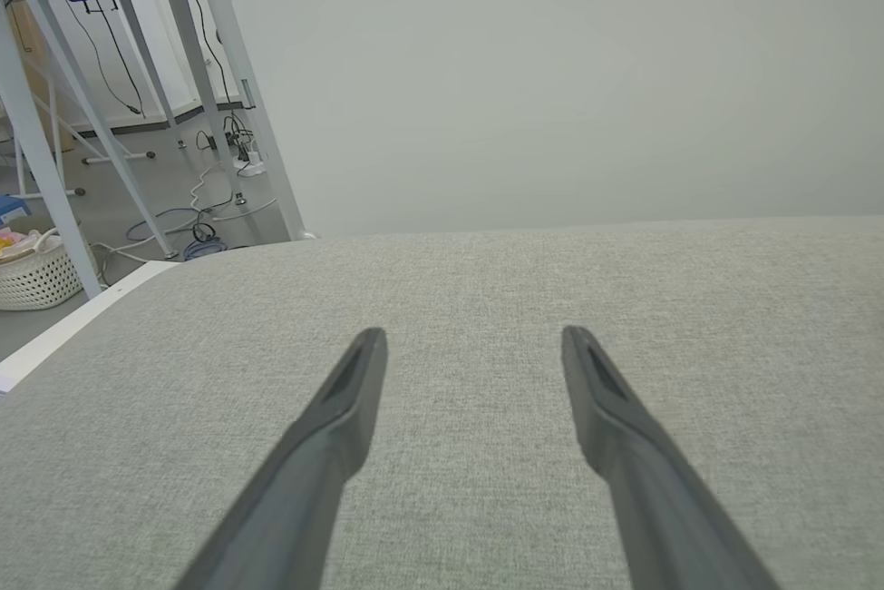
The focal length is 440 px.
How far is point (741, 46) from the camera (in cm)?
45.5
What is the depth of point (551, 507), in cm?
16.2
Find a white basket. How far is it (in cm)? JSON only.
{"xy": [26, 282], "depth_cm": 97.3}
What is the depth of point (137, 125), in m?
2.339
